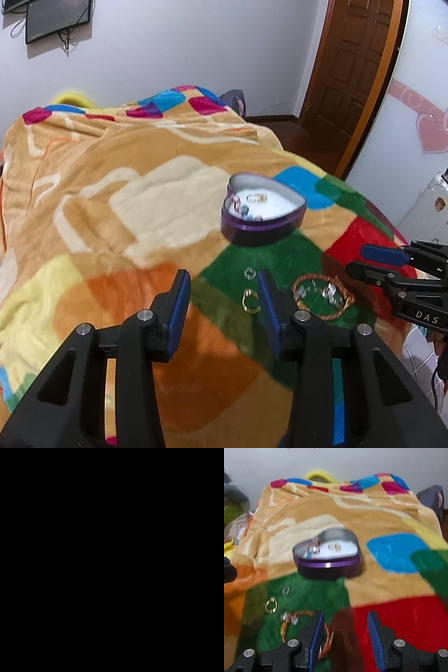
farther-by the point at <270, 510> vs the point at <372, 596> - 42.2 cm
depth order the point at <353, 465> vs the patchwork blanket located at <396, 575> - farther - the point at <353, 465>
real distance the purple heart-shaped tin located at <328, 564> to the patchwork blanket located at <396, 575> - 8.9 cm
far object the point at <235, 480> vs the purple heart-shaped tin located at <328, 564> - the point at <235, 480>
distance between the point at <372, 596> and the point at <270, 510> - 59.5 cm
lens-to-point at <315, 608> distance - 16.9 cm
